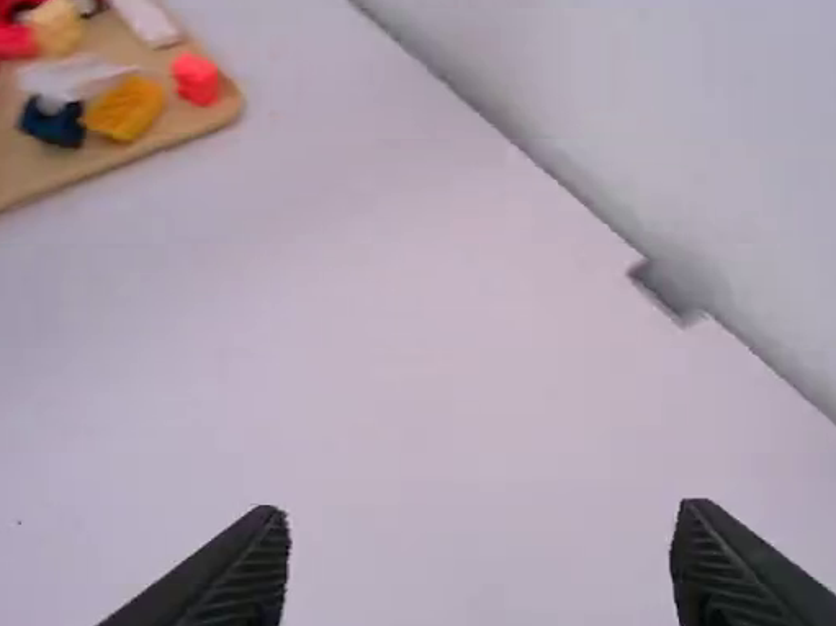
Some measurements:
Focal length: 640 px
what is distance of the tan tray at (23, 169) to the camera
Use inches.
19
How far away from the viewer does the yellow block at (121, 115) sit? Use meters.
0.51
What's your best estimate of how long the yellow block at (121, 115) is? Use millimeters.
65
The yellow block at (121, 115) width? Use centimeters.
4
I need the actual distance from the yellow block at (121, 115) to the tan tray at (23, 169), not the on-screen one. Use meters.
0.08
